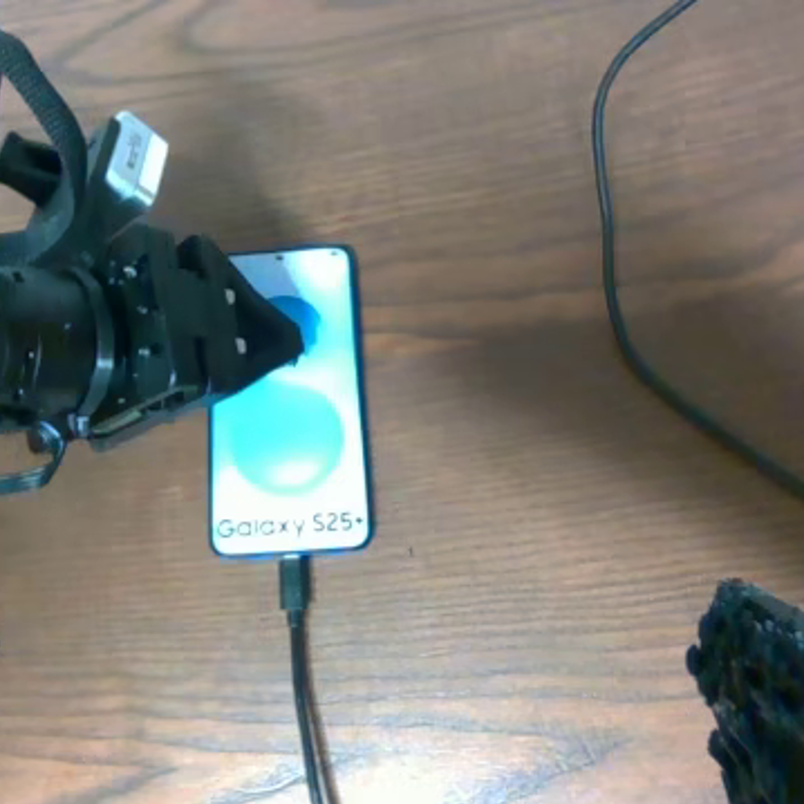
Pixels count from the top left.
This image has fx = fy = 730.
Question: sideways offset the phone vs gripper
Answer: Left by 0.6 inches

Question: What depth does the camera see the phone at?
Answer: 13.7 inches

